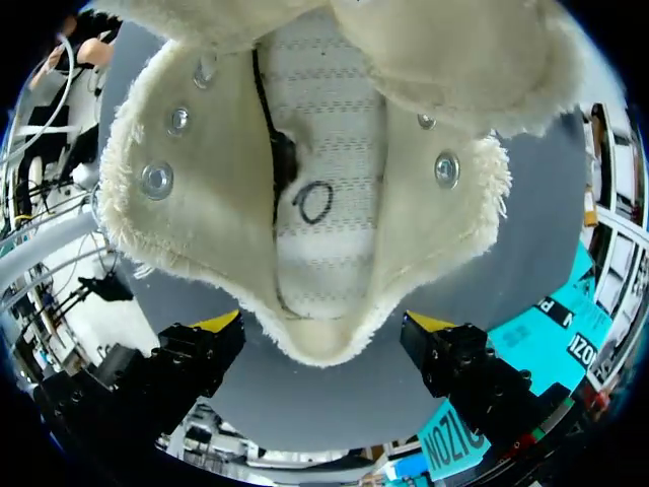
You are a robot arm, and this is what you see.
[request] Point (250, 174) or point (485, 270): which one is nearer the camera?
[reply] Point (250, 174) is the nearer one.
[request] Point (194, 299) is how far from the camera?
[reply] Looks like 0.153 meters.
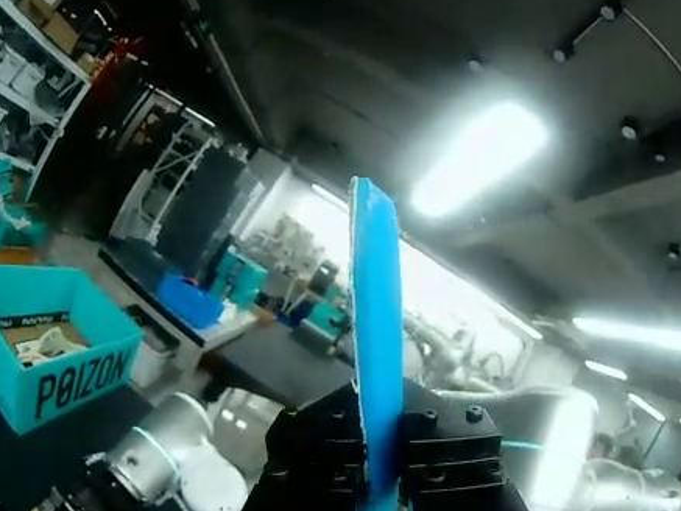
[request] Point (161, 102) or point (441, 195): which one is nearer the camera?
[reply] Point (441, 195) is the nearer one.
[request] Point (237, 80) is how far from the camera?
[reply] Looks like 4.717 meters.
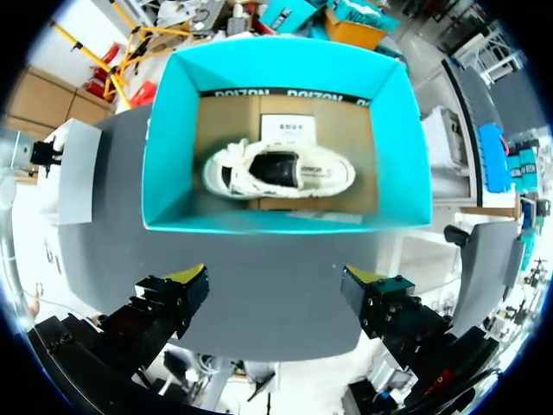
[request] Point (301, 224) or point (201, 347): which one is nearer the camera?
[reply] Point (301, 224) is the nearer one.
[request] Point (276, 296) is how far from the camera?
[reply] Looks like 0.351 meters.
